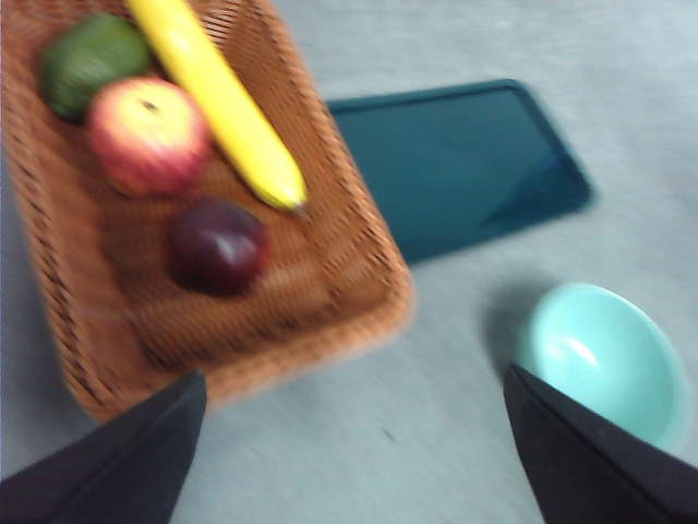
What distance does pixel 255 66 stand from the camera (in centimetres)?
39.5

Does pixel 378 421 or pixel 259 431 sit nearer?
pixel 259 431

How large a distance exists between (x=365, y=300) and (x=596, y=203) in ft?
0.999

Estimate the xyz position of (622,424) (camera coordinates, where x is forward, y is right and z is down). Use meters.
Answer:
(0.371, 0.197, 0.120)

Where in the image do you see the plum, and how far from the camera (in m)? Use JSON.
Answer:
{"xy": [217, 245], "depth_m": 0.282}

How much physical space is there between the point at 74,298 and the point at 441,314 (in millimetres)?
250

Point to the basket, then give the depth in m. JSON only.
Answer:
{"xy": [360, 317], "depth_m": 0.302}

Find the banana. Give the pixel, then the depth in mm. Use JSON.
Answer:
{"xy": [217, 100], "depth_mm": 341}

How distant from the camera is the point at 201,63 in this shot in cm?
34.1

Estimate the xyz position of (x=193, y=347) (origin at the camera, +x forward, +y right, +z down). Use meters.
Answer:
(0.312, -0.103, 0.054)

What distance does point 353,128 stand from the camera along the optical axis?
439mm

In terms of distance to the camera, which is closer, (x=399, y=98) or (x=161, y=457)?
(x=161, y=457)

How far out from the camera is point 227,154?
348 millimetres

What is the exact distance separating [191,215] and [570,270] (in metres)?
0.335

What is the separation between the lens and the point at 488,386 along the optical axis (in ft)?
1.225

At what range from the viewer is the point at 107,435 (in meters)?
0.090

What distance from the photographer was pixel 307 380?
333mm

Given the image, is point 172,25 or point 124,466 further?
point 172,25

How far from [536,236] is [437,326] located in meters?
0.145

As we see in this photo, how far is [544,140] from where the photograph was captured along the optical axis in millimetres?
513
